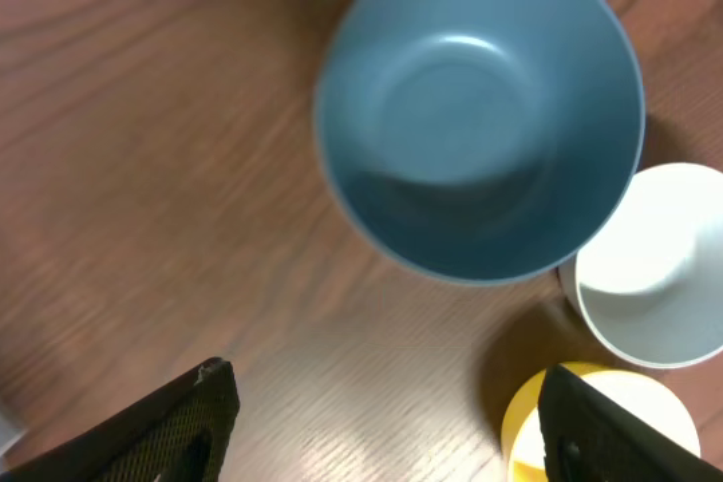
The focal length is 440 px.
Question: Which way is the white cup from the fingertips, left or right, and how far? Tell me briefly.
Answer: I'd say 19.8 cm to the right.

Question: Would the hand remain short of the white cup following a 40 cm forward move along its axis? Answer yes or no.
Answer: no

